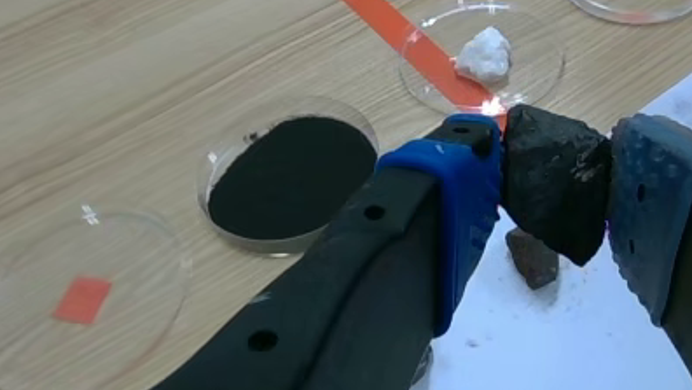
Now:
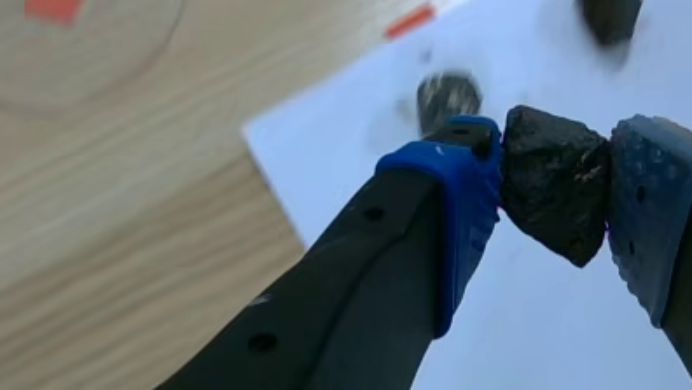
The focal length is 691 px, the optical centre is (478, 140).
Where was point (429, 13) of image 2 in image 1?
hidden
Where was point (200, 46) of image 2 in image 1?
[195, 329]
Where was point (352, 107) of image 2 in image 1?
hidden
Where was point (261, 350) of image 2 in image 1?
on the gripper
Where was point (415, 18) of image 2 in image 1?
hidden
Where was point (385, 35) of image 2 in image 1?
hidden
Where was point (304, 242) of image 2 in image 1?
out of view
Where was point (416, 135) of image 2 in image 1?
hidden
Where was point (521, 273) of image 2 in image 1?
out of view
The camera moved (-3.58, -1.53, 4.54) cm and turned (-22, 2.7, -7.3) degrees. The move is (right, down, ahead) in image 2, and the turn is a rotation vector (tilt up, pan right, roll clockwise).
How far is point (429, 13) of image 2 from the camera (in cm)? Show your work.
In image 1: hidden, so can't triangulate
Depth ≈ 24.8 cm
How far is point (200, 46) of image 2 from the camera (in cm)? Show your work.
In image 1: (195, 329)
Lens distortion: small
Without the rotation = (195, 329) rotated by (22, -2.7, 7.3) degrees = (157, 21)
Shift in x = 157 - 200 = -43 px
Pixels from centre = 157 - 478 = -321 px
Depth = (focal length · move right - pixels from centre · move ahead) / shift = (691 · (-3.58) - (-321) · 4.54) / (-43) = (-2473.78 - (-1457.34)) / (-43) = -1016.44 / (-43) = 23.6 cm
